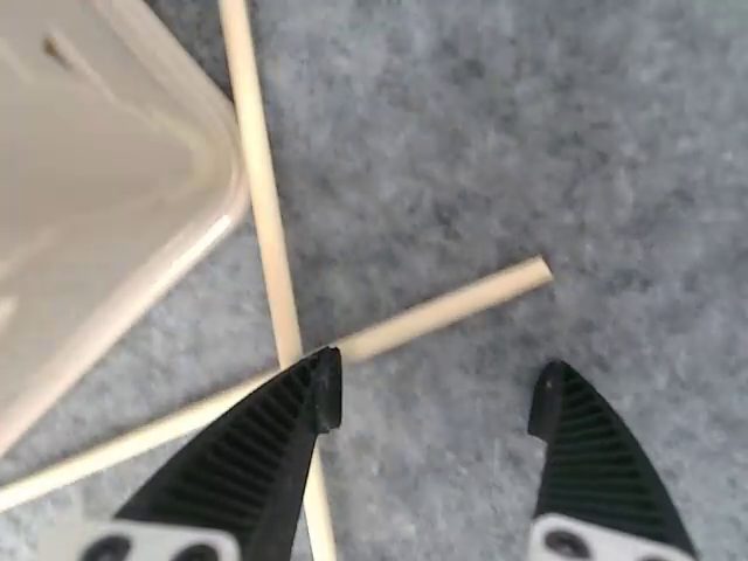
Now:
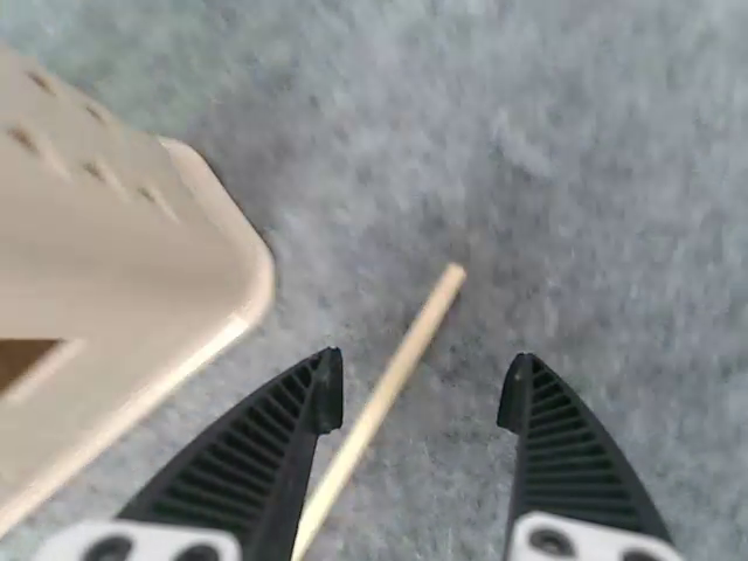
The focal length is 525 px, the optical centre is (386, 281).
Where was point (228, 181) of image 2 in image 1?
[168, 14]
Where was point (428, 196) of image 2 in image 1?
[463, 30]
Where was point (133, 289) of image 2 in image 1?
[65, 216]
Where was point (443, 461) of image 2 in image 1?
[487, 371]
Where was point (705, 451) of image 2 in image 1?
out of view
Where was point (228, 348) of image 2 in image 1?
[207, 252]
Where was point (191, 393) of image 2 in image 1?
[168, 307]
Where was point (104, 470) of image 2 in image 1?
[78, 399]
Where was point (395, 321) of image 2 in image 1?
[423, 213]
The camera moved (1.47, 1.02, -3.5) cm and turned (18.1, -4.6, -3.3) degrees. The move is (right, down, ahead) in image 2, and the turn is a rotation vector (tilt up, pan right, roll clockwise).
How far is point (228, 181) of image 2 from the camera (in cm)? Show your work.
In image 1: (168, 14)
Lens distortion: small
Without the rotation = (168, 14) rotated by (-18.1, 4.6, 3.3) degrees = (244, 194)
Shift in x = 244 - 228 = 16 px
Pixels from centre = 244 - 386 = -142 px
Depth = (focal length * move right - pixels from centre * move ahead) / shift = (525 * 1.47 - (-142) * (-3.5)) / 16 = (771.75 - 497) / 16 = 274.75 / 16 = 17.2 cm
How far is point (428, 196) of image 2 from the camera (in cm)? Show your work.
In image 1: (463, 30)
Lens distortion: small
Without the rotation = (463, 30) rotated by (-18.1, 4.6, 3.3) degrees = (507, 216)
Shift in x = 507 - 428 = 79 px
Pixels from centre = 507 - 386 = 121 px
Depth = (focal length * move right - pixels from centre * move ahead) / shift = (525 * 1.47 - 121 * (-3.5)) / 79 = (771.75 - (-423.5)) / 79 = 1195.25 / 79 = 15.1 cm
